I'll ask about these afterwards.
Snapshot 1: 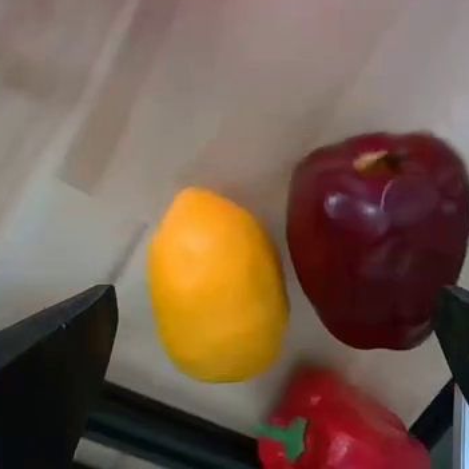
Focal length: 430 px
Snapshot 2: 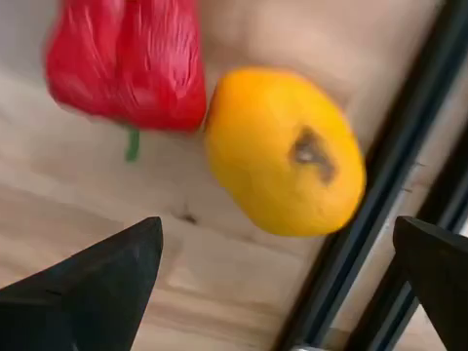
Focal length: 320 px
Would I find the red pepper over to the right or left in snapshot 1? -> Right.
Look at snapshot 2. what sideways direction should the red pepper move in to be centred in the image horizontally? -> Right.
